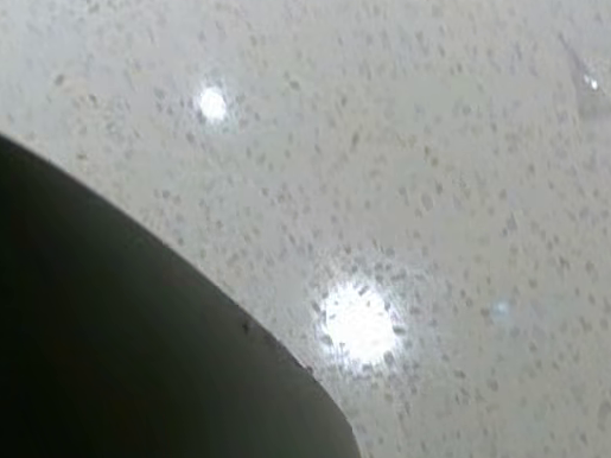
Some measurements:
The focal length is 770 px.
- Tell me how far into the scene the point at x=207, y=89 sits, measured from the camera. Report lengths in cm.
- It's 26.6 cm away.
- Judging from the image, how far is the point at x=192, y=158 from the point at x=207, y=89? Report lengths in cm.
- It's about 2.6 cm.
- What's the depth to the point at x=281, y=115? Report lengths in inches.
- Somewhere near 10.1 in.
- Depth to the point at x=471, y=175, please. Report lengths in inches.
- I'd estimate 9.3 in.
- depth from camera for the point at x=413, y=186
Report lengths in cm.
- 23.7 cm or so.
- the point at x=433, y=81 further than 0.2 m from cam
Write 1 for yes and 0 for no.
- 1
